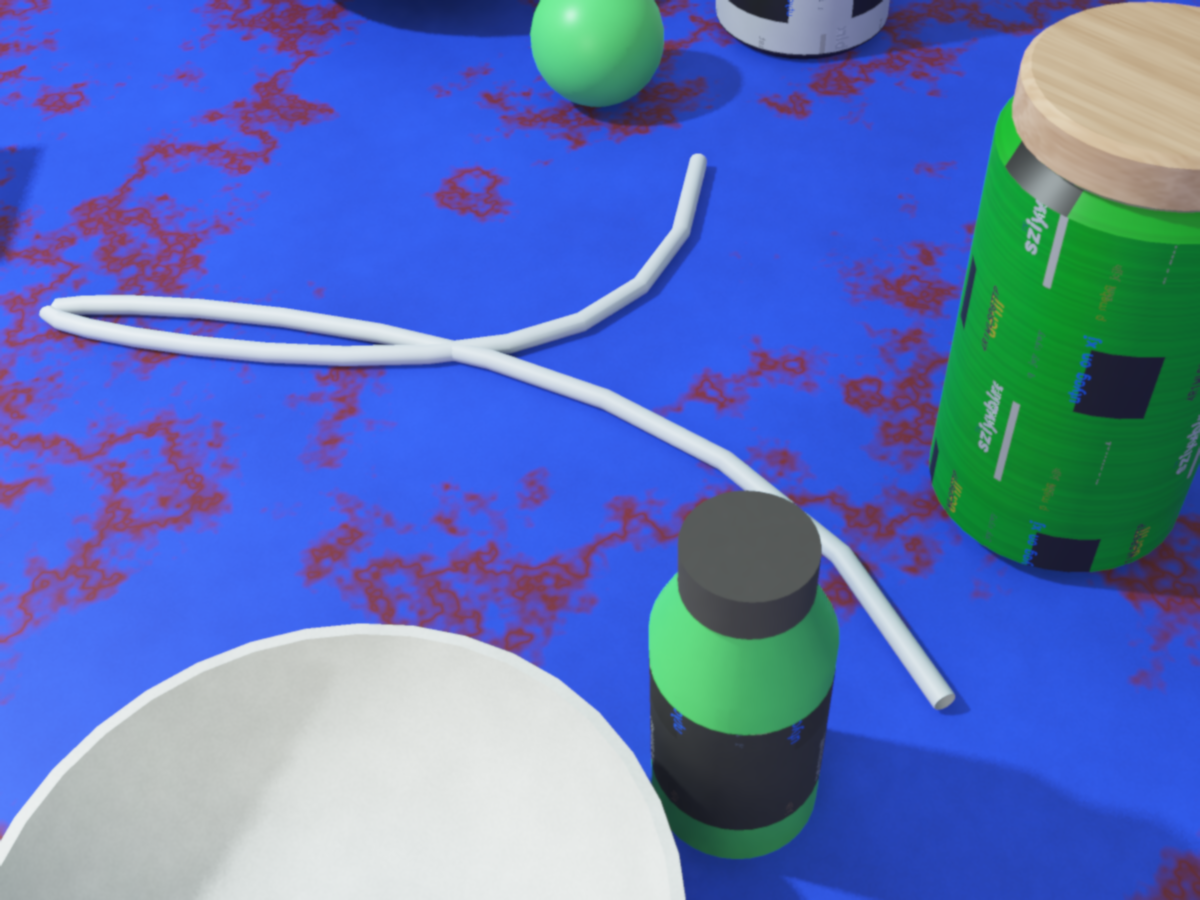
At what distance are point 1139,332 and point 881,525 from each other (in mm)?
111

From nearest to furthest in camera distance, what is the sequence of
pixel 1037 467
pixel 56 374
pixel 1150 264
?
pixel 1150 264 < pixel 1037 467 < pixel 56 374

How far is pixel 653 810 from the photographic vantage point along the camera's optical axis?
1.025 feet

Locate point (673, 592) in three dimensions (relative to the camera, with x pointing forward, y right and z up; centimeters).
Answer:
(30.9, 1.6, -3.1)

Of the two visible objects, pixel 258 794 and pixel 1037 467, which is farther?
pixel 1037 467

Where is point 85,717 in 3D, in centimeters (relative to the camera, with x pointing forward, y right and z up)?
(38.8, -14.1, -7.3)

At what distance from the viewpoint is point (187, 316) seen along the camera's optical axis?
19.53 inches

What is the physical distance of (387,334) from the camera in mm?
481

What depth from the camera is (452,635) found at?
1.137 ft

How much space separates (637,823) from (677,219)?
0.857ft

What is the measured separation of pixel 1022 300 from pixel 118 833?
0.25 metres

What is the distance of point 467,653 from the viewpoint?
0.34 metres

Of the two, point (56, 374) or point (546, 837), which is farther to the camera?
point (56, 374)

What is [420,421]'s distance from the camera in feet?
1.51

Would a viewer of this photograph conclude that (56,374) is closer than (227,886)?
No

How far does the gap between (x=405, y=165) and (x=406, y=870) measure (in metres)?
0.30

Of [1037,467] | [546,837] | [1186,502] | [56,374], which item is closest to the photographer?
[546,837]

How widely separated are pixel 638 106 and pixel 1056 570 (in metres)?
0.27

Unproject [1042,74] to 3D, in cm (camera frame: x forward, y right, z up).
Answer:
(32.7, 10.2, 8.7)

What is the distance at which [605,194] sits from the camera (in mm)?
539

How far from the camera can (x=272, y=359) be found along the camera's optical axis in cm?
47.8

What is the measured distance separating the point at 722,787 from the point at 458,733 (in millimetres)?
69

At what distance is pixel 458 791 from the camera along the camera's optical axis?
13.91 inches
